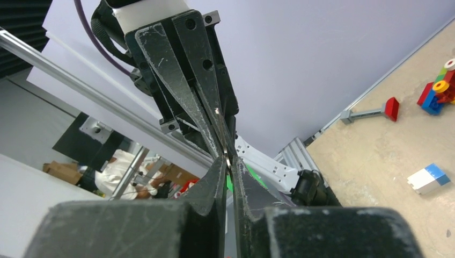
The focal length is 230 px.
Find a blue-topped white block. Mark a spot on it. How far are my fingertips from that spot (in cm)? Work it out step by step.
Where the fingertips would meet: pixel (228, 173), depth ≈ 14.8 cm
Blue-topped white block: pixel (430, 177), depth ≈ 47.4 cm
Forward = object depth - fingertip depth = 47.4 - 14.8 = 32.6 cm
Right of the fingertips ≈ 41.1 cm
Down from the fingertips ≈ 6.7 cm
Straight-line distance = √(forward² + right² + down²) = √(32.6² + 41.1² + 6.7²) = 52.9 cm
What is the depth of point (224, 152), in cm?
16.2
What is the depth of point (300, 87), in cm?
81.0
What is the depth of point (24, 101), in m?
3.206
